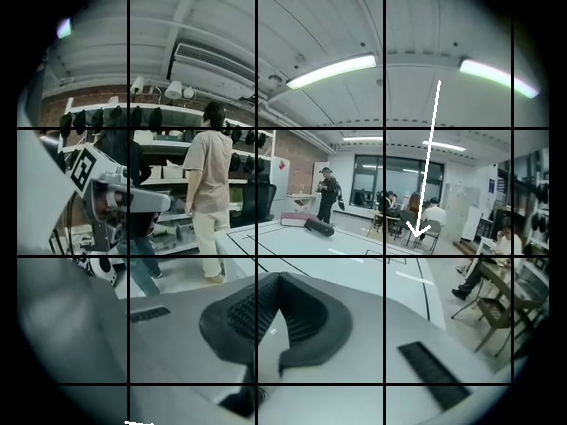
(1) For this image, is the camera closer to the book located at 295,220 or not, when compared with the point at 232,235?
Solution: no
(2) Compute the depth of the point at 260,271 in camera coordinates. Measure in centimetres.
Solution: 32.4 centimeters
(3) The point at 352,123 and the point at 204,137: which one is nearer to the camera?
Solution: the point at 204,137
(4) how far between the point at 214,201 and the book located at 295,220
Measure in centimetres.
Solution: 66.1 centimeters
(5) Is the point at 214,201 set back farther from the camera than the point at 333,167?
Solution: no
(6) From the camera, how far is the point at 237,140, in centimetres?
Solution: 155.8 centimeters
